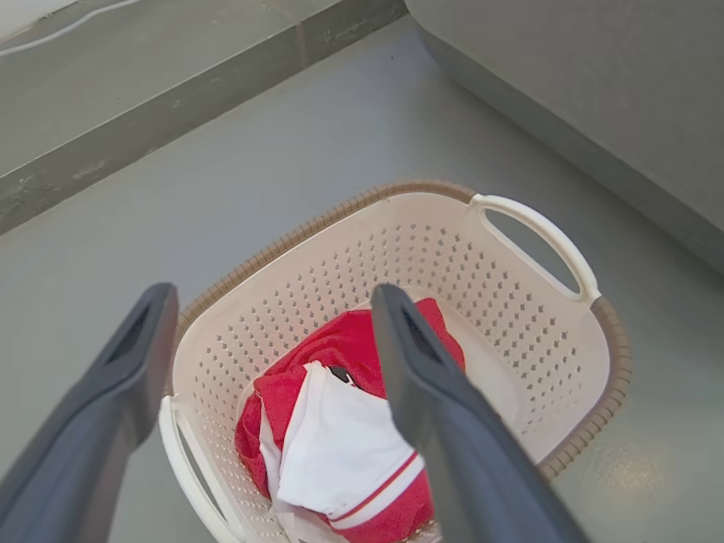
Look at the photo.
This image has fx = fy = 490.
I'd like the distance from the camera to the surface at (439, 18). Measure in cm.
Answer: 53.7 cm
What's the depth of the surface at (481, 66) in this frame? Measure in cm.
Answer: 53.3 cm
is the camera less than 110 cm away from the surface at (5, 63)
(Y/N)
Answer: Y
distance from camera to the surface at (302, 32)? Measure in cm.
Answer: 65.1 cm
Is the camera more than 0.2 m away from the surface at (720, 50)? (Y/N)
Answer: Y
